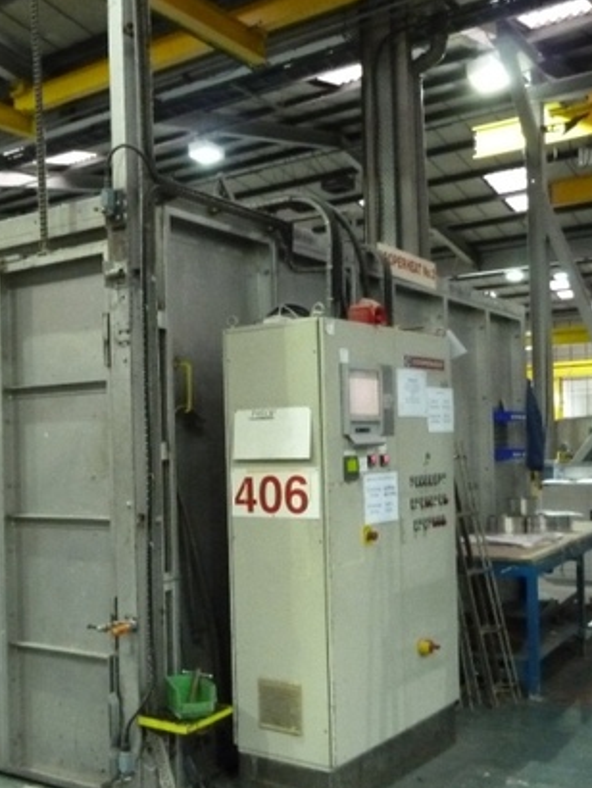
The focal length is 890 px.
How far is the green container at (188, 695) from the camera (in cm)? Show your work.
Endpoints: (165, 695), (217, 696)
Actual span ≈ 22.7 cm
Span in the image = √((217 - 165)² + (696 - 695)²) = 52 px
Distance from the camera = focal length × actual span / span in the image = 890 × 22.7 / 52 = 388.5 cm
